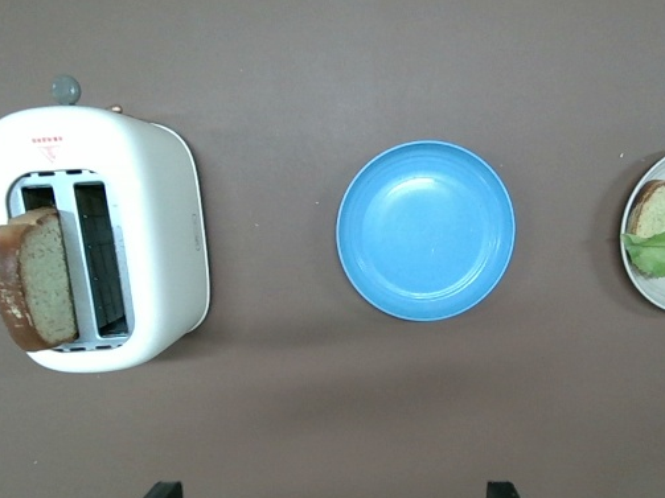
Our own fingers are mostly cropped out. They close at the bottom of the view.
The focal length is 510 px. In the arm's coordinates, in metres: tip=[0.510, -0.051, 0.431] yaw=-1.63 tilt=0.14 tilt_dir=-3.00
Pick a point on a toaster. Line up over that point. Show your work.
Toaster: at (117, 173)
Where the gripper would land: (349, 272)
Gap right in the picture ≈ -0.184 m
Gap up in the picture ≈ 0.109 m
Picture right, in the arm's axes = (cos(yaw), sin(yaw)) = (cos(-1.63), sin(-1.63)) = (-0.059, -0.998)
Picture up, in the arm's axes = (-sin(yaw), cos(yaw)) = (0.998, -0.059)
Move = gap right · picture right + gap up · picture up = -0.184 · (-0.059, -0.998) + 0.109 · (0.998, -0.059) = (0.120, 0.177) m
Goal = tip + move = (0.510, -0.051) + (0.120, 0.177) = (0.630, 0.126) m
Distance to move = √(0.120² + 0.177²) = 0.214 m
Lined up to begin with (within 0.02 m)? 0.214 ≥ 0.02, so no
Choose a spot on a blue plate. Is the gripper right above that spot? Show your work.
Blue plate: at (425, 230)
Where the gripper would land: (349, 272)
Gap right in the picture ≈ 0.087 m
Gap up in the picture ≈ 0.043 m
Picture right, in the arm's axes = (cos(yaw), sin(yaw)) = (cos(-1.63), sin(-1.63)) = (-0.059, -0.998)
Picture up, in the arm's axes = (-sin(yaw), cos(yaw)) = (0.998, -0.059)
Move = gap right · picture right + gap up · picture up = 0.087 · (-0.059, -0.998) + 0.043 · (0.998, -0.059) = (0.038, -0.089) m
Goal = tip + move = (0.510, -0.051) + (0.038, -0.089) = (0.548, -0.140) m
Distance to move = √(0.038² + (-0.089)²) = 0.097 m
Lined up (within 0.02 m)? 0.097 ≥ 0.02, so no
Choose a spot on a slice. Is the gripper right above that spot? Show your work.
Slice: at (28, 263)
Where the gripper would land: (349, 272)
Gap right in the picture ≈ -0.233 m
Gap up in the picture ≈ 0.045 m
Picture right, in the arm's axes = (cos(yaw), sin(yaw)) = (cos(-1.63), sin(-1.63)) = (-0.059, -0.998)
Picture up, in the arm's axes = (-sin(yaw), cos(yaw)) = (0.998, -0.059)
Move = gap right · picture right + gap up · picture up = -0.233 · (-0.059, -0.998) + 0.045 · (0.998, -0.059) = (0.059, 0.230) m
Goal = tip + move = (0.510, -0.051) + (0.059, 0.230) = (0.569, 0.179) m
Distance to move = √(0.059² + 0.230²) = 0.237 m
Lined up (within 0.02 m)? 0.237 ≥ 0.02, so no
